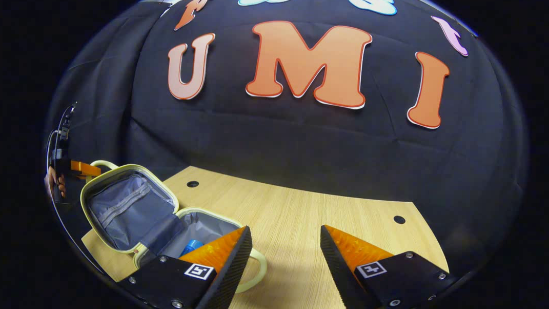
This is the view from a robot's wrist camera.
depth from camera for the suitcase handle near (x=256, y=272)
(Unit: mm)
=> It's roughly 286 millimetres from the lens.
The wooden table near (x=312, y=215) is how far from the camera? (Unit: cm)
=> 49.5 centimetres from the camera.
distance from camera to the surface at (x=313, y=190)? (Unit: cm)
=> Maybe 60.5 centimetres.
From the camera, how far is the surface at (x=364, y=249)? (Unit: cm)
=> Somewhere near 8.8 centimetres.
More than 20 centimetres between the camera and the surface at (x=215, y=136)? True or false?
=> true
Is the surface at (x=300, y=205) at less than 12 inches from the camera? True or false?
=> false
